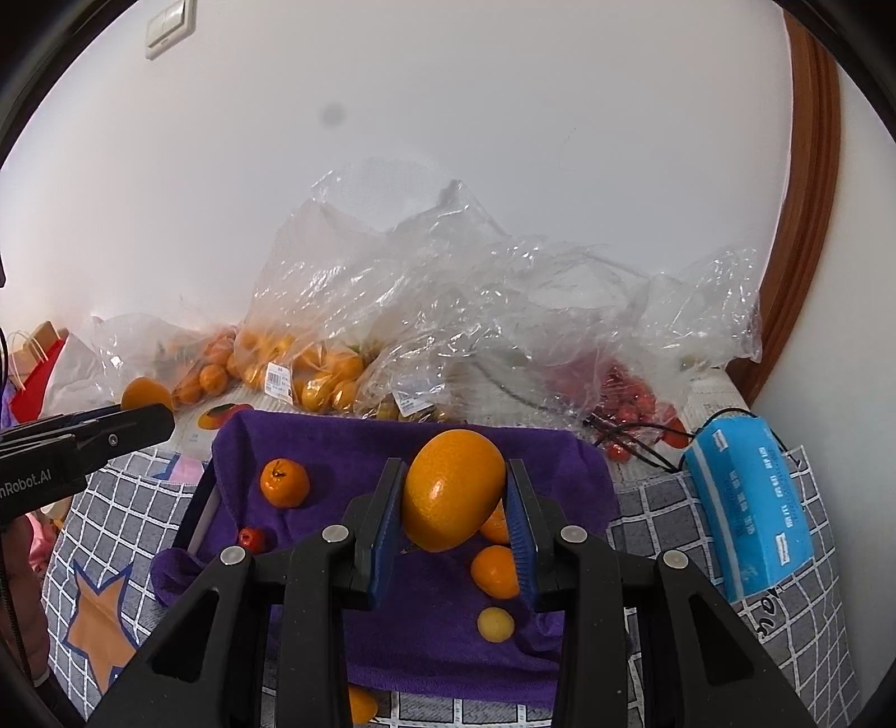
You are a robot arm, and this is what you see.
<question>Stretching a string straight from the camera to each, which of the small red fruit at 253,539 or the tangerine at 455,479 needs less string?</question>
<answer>the tangerine</answer>
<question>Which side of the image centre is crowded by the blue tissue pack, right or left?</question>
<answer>right</answer>
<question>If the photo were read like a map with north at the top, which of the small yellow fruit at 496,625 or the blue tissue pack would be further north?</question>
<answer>the blue tissue pack</answer>
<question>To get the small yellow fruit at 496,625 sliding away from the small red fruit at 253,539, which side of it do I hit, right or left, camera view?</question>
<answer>left</answer>
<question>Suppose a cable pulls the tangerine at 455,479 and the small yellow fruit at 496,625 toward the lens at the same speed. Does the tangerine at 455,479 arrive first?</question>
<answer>yes</answer>
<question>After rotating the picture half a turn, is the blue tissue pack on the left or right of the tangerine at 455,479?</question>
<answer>left</answer>
